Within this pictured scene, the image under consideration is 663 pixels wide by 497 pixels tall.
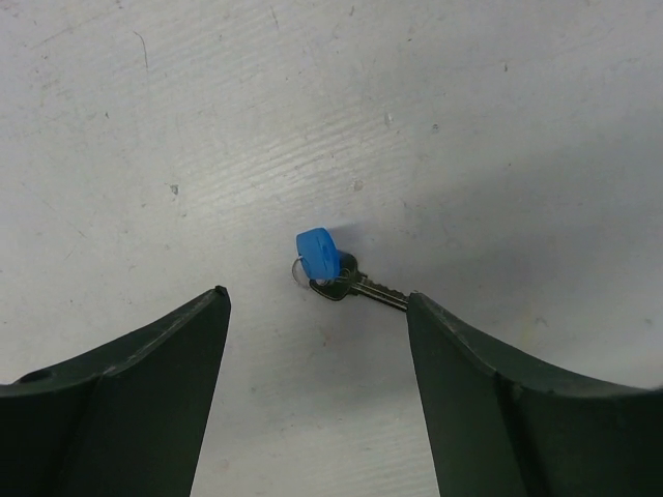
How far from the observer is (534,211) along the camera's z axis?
18.5 cm

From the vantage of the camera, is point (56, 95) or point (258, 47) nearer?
point (258, 47)

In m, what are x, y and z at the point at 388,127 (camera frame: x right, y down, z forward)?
(0.028, -0.059, 0.190)

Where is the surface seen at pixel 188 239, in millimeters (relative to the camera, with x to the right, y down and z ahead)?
(-75, -7, 215)

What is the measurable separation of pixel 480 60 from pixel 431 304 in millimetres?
119

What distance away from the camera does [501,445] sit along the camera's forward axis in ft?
0.217

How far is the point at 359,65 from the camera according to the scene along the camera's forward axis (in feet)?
0.616

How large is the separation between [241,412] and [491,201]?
172 mm

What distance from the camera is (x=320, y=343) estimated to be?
0.697 feet

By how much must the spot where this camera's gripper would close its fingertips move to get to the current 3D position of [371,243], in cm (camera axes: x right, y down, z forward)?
(2.6, -2.2, 5.0)

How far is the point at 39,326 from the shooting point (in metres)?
0.239

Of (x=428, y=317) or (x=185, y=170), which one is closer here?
(x=428, y=317)

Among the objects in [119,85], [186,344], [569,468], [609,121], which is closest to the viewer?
[569,468]

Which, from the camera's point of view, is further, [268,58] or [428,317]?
[268,58]

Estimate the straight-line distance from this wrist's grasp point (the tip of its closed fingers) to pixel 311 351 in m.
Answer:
0.073

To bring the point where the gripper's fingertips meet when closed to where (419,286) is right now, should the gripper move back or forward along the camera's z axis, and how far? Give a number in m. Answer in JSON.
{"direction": "forward", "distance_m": 0.050}

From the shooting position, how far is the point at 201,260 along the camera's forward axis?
8.48 inches

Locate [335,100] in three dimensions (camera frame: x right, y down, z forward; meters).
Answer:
(0.003, -0.072, 0.192)

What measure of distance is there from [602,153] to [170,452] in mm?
200

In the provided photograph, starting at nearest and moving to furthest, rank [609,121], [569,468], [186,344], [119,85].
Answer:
[569,468], [186,344], [609,121], [119,85]

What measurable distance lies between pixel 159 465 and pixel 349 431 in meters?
0.143

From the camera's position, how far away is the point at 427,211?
19.3 centimetres

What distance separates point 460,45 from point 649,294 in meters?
0.142

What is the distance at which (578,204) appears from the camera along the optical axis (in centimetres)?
18.2

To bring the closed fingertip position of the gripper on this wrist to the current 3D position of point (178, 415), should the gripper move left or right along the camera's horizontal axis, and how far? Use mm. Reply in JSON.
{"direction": "left", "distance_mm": 33}

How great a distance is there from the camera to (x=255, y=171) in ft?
0.667

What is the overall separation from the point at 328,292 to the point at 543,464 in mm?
150
